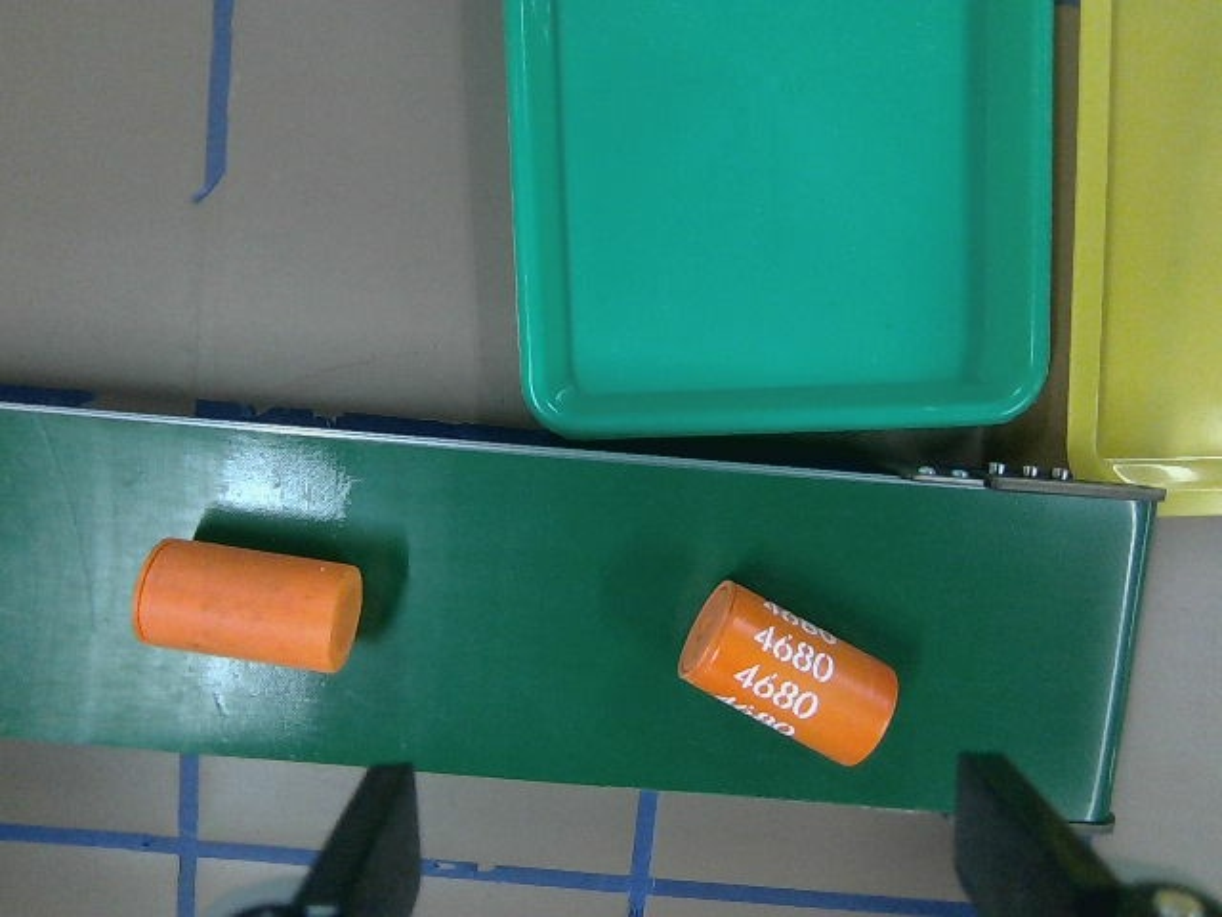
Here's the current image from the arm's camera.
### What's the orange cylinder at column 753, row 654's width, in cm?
4.6 cm

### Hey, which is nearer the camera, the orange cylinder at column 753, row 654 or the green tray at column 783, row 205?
The orange cylinder

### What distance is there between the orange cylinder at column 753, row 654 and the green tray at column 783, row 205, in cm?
21.8 cm

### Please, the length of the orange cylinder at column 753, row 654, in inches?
3.6 in

